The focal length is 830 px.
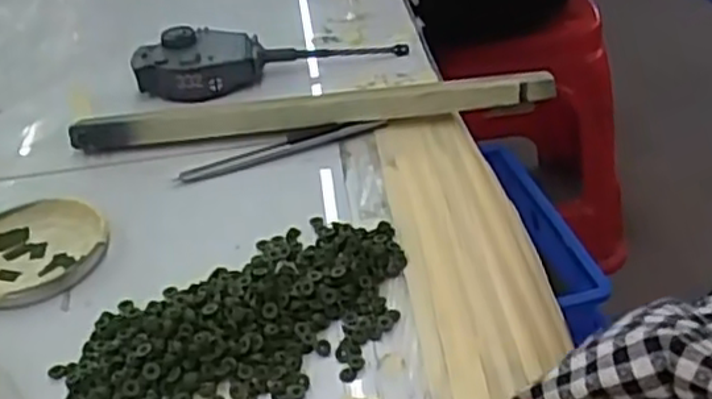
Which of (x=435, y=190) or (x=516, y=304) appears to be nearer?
(x=516, y=304)

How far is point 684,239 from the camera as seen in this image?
164.4cm

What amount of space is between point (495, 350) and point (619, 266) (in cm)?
129.7

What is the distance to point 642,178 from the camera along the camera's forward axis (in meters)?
1.541

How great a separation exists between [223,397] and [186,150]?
0.687ft

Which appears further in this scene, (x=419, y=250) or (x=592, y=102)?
(x=592, y=102)

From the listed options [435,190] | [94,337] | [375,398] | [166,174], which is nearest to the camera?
[375,398]

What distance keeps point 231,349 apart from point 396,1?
425 millimetres

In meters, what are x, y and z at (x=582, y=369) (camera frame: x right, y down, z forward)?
(0.065, 0.049, 0.239)

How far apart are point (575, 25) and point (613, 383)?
1245 mm

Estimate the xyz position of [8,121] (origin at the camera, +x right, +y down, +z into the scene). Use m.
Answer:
(-0.243, -0.054, 0.588)

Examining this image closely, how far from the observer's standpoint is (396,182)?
1.491 feet

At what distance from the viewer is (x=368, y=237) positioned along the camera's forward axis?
0.414m

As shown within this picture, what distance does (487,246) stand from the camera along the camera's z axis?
401 millimetres

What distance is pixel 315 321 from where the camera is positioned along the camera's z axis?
1.215ft

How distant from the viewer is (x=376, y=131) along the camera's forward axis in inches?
20.01

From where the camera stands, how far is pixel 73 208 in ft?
1.521

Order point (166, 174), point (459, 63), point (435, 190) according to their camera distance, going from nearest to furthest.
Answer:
point (435, 190)
point (166, 174)
point (459, 63)

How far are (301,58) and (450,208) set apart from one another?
21.4 centimetres

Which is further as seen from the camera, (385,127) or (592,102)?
(592,102)

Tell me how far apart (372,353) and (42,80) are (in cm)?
39.8

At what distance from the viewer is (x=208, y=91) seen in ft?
1.870

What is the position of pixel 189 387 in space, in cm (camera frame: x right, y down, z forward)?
(-6.9, 7.8, 34.4)
